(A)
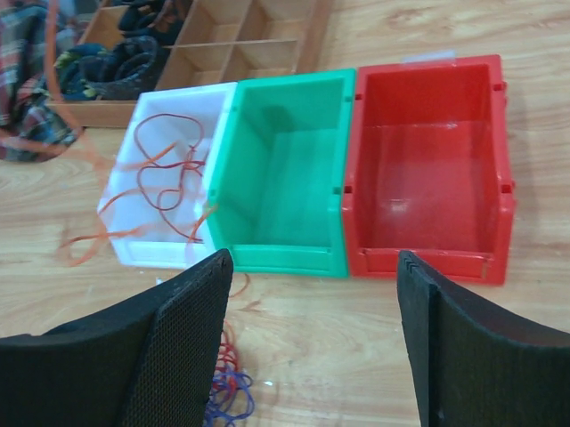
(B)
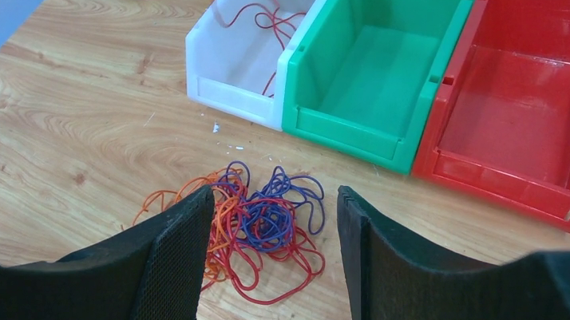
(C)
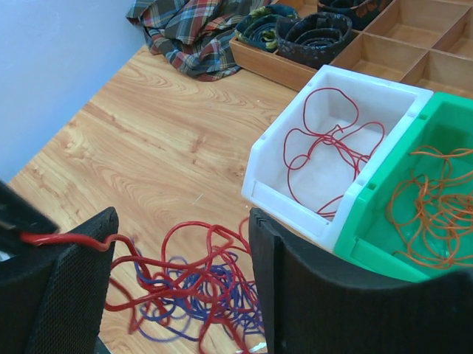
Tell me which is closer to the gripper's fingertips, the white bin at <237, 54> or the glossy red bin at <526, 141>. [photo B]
the glossy red bin
